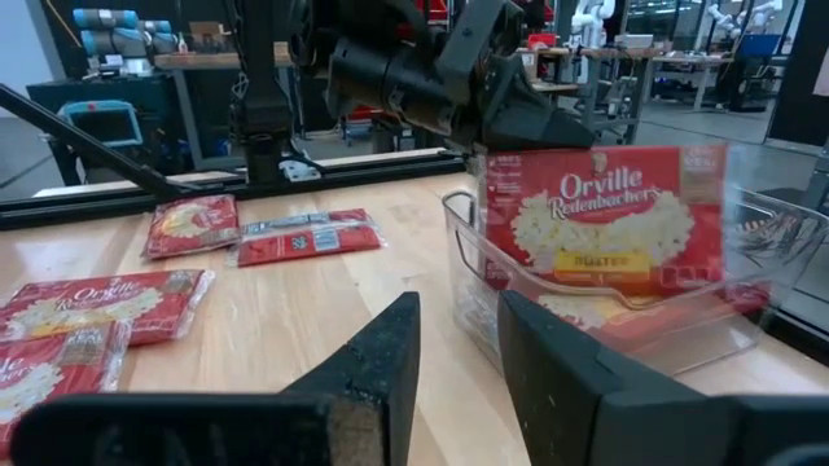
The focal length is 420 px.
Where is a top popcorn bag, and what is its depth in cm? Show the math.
Pixel: (602, 214)
Edges: (483, 221), (720, 221)
Size in the image = 720 − 483 = 237 px
Actual size ≈ 16.4 cm
Distance = focal length × actual size / size in the image = 420 × 16.4 / 237 = 29.1 cm
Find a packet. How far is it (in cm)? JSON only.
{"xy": [194, 225], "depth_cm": 51.4}
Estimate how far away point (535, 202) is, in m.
0.286
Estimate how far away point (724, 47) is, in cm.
489.0
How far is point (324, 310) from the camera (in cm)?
38.0
